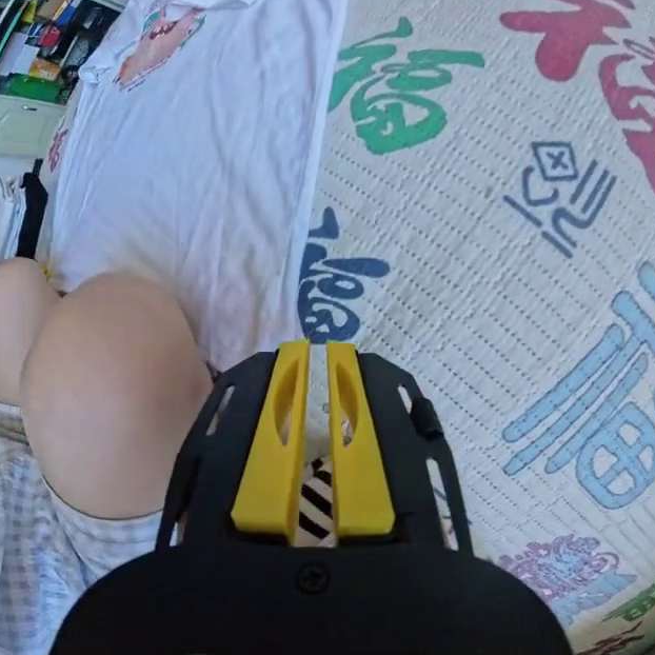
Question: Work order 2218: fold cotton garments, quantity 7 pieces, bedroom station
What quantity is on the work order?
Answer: 7 pieces

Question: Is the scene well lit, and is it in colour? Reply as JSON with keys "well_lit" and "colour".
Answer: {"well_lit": true, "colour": true}

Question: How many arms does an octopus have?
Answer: An octopus has eight arms.

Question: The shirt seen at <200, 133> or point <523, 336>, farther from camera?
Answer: The shirt seen at <200, 133>

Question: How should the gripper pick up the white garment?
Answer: Pinch a small fold of the fabric gently and lift slowly so that it doesn't snag or stretch.

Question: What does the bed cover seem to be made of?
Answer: It seems to be made of a woven or quilted fabric.

